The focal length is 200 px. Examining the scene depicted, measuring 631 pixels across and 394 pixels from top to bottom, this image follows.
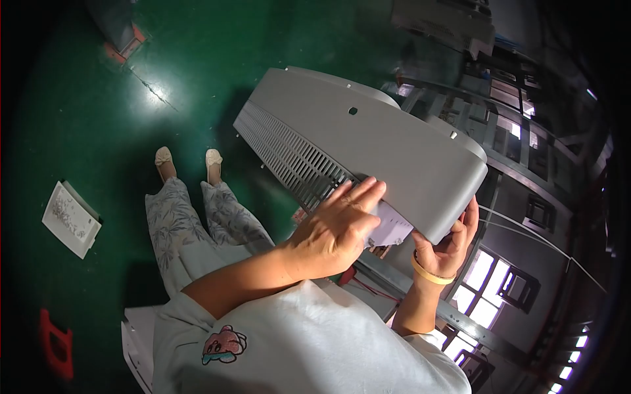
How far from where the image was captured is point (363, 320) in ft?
0.700

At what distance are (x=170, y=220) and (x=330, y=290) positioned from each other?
19.59 inches

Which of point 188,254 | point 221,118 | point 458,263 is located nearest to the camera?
point 458,263

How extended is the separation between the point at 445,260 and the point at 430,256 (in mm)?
23

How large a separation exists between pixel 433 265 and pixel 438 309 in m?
1.094

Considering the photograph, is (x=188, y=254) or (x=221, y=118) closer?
(x=188, y=254)

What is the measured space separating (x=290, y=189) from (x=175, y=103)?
86.9cm

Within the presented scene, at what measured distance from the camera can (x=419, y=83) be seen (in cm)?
176.4

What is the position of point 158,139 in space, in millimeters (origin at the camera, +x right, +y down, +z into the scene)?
(-746, -322, 743)

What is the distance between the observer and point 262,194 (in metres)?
1.381

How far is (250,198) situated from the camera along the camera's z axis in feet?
4.342

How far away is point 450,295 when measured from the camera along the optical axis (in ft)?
4.737

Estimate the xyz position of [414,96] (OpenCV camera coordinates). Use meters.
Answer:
(1.191, -1.254, 1.863)

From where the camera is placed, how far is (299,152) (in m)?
0.341

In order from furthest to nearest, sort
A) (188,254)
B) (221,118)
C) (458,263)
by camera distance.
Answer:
(221,118) > (188,254) > (458,263)

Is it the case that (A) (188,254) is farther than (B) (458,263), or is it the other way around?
(A) (188,254)

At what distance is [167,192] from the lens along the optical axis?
2.083ft

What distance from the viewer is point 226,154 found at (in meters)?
1.088

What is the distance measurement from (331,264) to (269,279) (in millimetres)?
81

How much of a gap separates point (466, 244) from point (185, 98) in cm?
115.3

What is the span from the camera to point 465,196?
0.586 feet

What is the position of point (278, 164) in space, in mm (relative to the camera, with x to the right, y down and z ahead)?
(-62, -75, 371)
